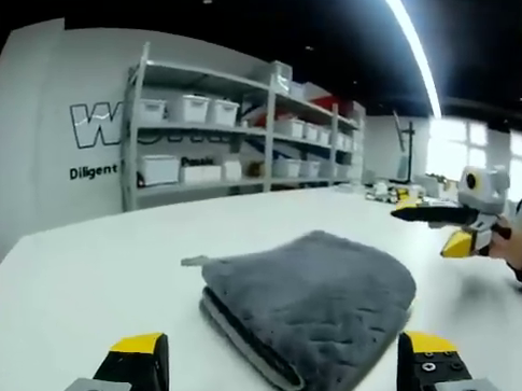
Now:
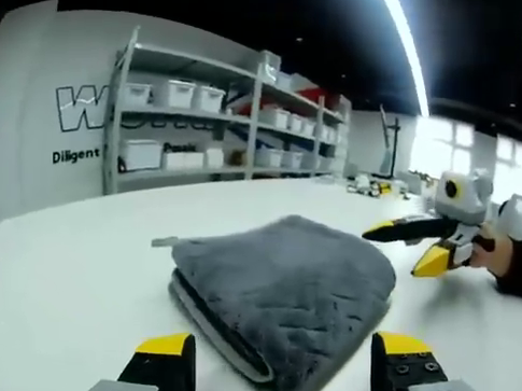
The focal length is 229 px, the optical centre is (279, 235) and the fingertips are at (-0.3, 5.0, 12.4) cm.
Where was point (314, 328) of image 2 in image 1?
[341, 341]
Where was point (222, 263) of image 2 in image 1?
[252, 282]
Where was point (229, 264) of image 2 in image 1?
[259, 282]
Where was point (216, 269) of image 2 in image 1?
[248, 288]
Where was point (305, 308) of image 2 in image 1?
[332, 323]
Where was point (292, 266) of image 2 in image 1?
[318, 282]
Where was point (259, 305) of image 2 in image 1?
[290, 321]
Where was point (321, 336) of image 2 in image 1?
[347, 348]
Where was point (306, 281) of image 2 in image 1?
[332, 296]
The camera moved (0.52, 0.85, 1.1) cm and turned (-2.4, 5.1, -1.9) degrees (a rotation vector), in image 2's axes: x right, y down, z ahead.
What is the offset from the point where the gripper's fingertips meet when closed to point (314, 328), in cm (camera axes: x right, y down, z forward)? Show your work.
Match in image 1: (341, 341)
Lens distortion: too large to triangulate
Estimated depth: about 13.4 cm
Right of the camera: about 2.2 cm
Down from the camera: about 5.8 cm
Offset = (right, down, depth) - fingertips = (2.2, 5.8, 13.4) - (-0.3, 5.0, 12.4) = (2.5, 0.8, 1.0) cm
If I closed now, would that point be between the fingertips? maybe
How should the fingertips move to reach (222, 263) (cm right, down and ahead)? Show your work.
Match in image 1: (252, 282)
Lens distortion: small
Without the rotation = (252, 282) rotated by (2.4, -5.1, 1.9) degrees = (230, 271)
Shift in x = 230 - 222 = 8 px, too small to triangulate
Estimated depth: about 18.8 cm
Right of the camera: about -4.9 cm
Down from the camera: about 2.4 cm
Offset = (right, down, depth) - fingertips = (-4.9, 2.4, 18.8) - (-0.3, 5.0, 12.4) = (-4.6, -2.6, 6.4) cm
If I closed now, would that point be between the fingertips? no
